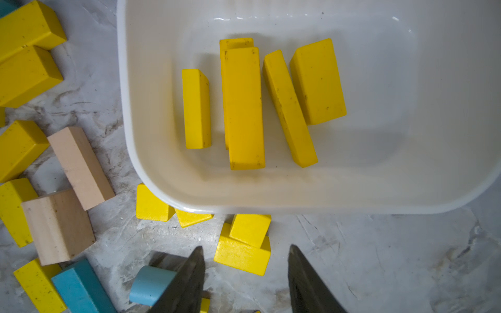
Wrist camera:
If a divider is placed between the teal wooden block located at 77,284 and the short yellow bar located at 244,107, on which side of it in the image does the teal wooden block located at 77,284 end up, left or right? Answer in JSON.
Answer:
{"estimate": "left"}
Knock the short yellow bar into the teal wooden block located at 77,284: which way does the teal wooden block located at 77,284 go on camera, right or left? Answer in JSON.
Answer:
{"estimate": "left"}
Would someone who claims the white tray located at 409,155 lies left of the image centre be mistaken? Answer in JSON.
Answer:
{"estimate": "yes"}
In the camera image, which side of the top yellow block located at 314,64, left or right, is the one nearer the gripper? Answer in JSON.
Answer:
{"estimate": "left"}
